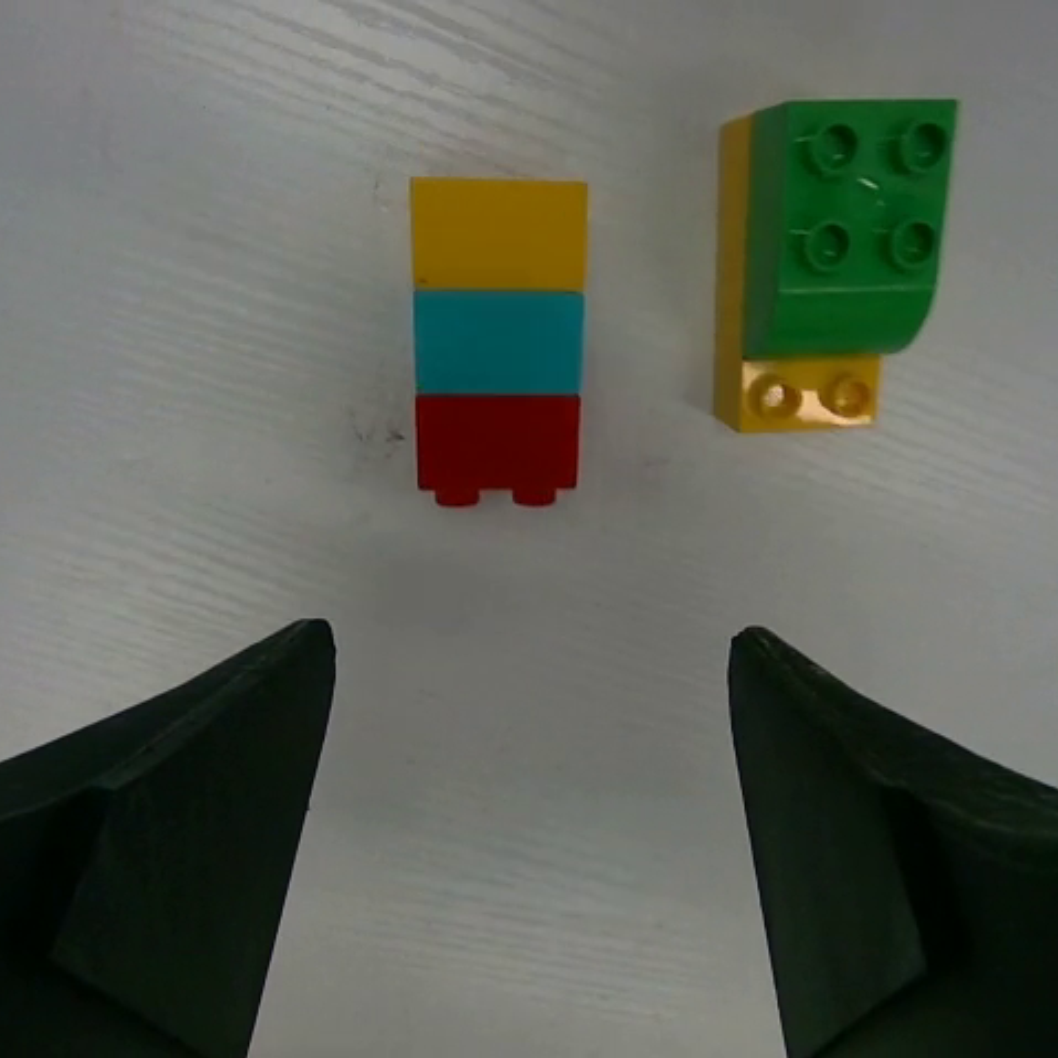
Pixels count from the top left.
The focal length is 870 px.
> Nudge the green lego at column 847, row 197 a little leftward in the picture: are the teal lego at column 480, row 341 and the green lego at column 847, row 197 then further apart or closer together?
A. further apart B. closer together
B. closer together
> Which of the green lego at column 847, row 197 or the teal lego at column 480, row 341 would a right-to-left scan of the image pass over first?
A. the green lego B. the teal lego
A. the green lego
